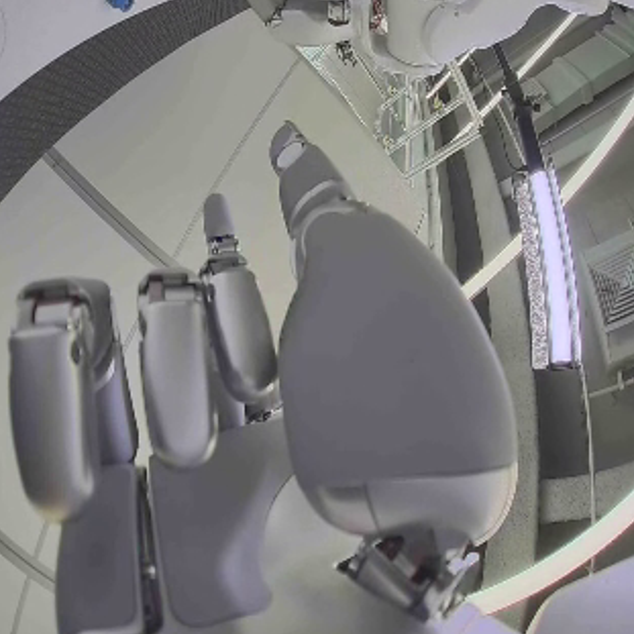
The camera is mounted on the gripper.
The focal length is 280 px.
1. Estimate depth: the spot at pixel (514,374). Answer in m.
1.784 metres
2. Can you tell me whether the spot at pixel (351,125) or the spot at pixel (188,62) is closer to the camera?
the spot at pixel (188,62)
3. Give me the depth of the spot at pixel (153,49). Answer in m.
0.260 metres
4. Estimate the distance between the camera and the spot at pixel (237,80). Answer in m.
0.923 metres
